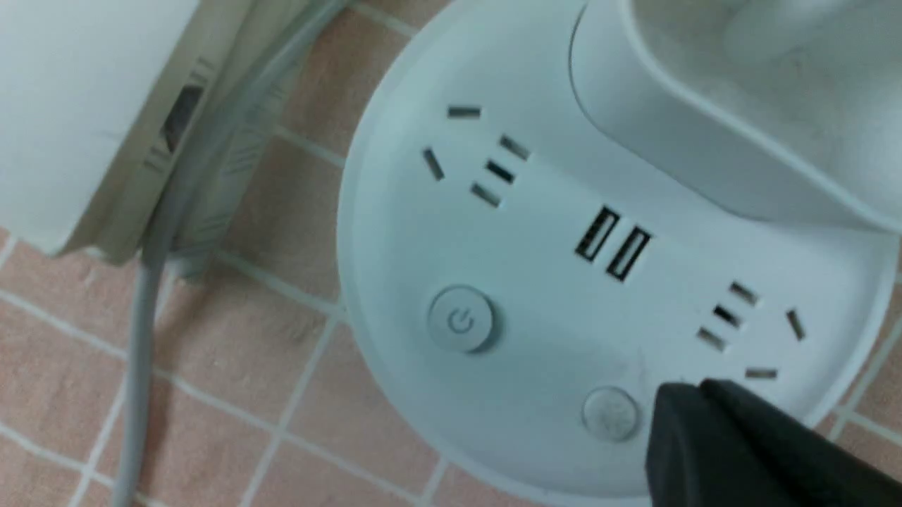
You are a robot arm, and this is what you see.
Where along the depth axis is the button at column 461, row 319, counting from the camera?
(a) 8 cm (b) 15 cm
b
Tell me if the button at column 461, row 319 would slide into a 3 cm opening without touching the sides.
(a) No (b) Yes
b
